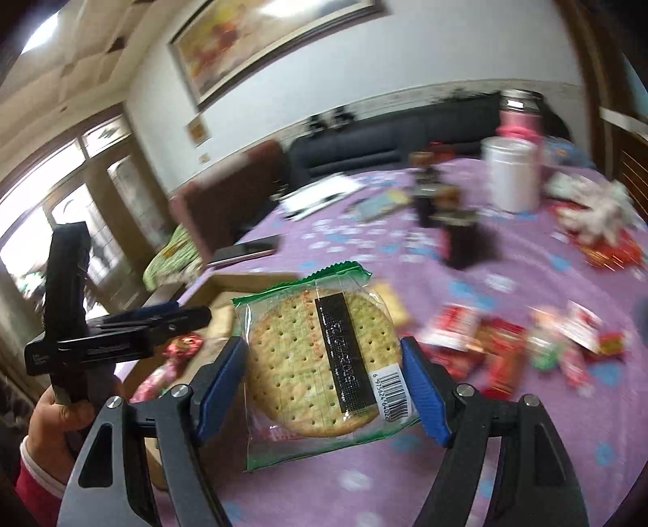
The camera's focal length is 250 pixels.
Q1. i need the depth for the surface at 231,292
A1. Roughly 41.6 centimetres from the viewpoint.

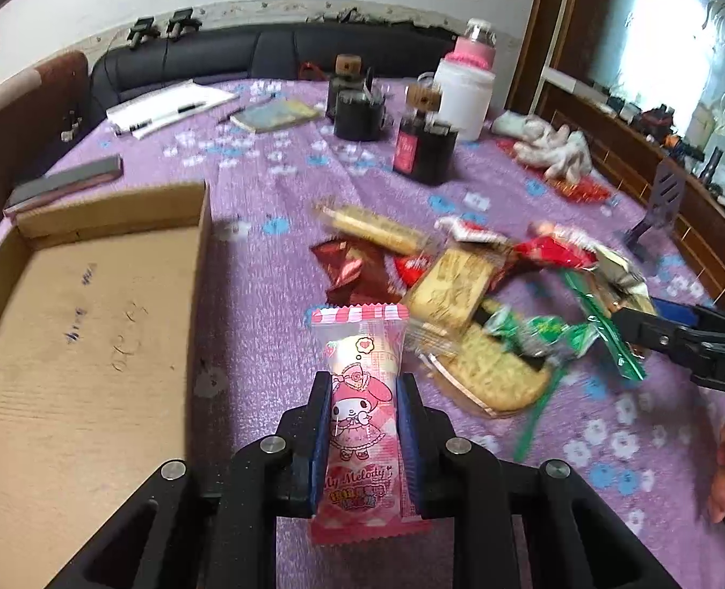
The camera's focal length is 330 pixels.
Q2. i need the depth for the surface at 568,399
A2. Roughly 17.2 centimetres from the viewpoint.

